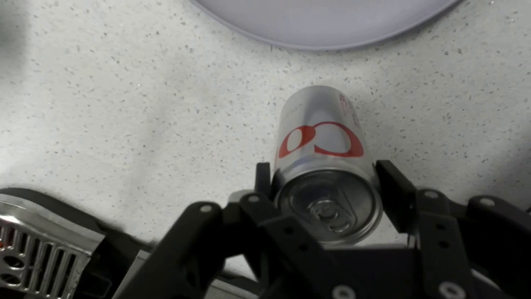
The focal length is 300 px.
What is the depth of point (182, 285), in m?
0.081
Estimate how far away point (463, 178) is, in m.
0.284
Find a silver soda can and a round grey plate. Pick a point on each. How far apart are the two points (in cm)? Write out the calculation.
Silver soda can: pixel (325, 177), depth ≈ 14.3 cm
Round grey plate: pixel (297, 24), depth ≈ 20.8 cm
Gap in the image plane ≈ 9.9 cm
Depth gap = 20.8 - 14.3 = 6.5 cm
Total distance = sqrt(gap in the image plane^2 + depth gap^2) = sqrt(9.9^2 + 6.5^2) = 11.8 cm
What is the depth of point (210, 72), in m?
0.239
